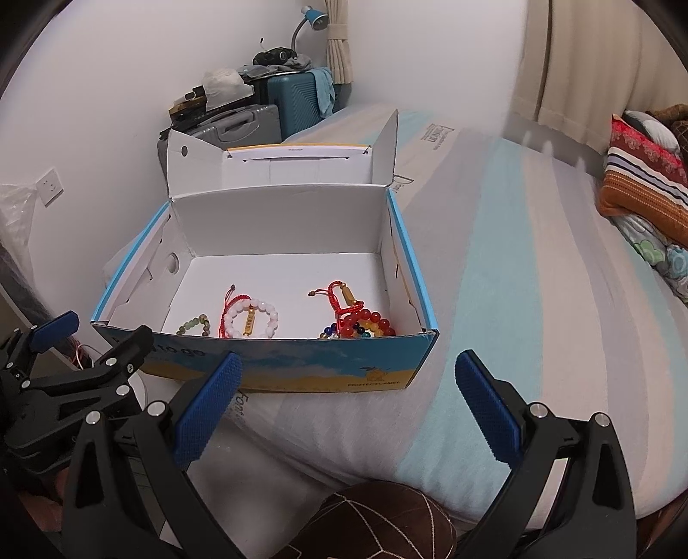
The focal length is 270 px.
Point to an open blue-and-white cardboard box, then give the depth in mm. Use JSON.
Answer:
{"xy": [301, 361], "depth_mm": 207}

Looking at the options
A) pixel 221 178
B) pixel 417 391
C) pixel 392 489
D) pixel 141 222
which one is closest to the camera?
pixel 392 489

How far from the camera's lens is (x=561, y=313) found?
0.334 m

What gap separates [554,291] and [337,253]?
1.275ft

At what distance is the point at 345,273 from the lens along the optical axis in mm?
388

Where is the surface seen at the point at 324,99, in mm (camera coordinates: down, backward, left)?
(-840, -1020, 125)

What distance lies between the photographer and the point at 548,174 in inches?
30.01

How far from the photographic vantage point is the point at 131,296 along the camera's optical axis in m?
0.243

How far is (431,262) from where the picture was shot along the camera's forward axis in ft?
1.338

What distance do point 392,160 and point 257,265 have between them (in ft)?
0.832

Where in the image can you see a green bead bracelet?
(193,323)

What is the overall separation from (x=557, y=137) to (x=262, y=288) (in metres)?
1.375

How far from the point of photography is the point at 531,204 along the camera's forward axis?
60.4 cm

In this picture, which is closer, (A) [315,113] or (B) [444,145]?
(B) [444,145]

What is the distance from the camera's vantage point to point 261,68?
77.3 cm

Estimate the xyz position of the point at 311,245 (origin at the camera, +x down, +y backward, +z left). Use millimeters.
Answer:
(-54, -405, 61)

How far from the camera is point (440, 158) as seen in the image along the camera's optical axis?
765mm

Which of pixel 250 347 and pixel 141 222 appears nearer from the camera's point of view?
pixel 250 347

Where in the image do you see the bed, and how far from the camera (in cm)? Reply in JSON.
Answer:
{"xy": [538, 301], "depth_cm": 35.3}

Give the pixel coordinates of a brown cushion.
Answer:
(379, 520)

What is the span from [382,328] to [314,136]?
75.5cm
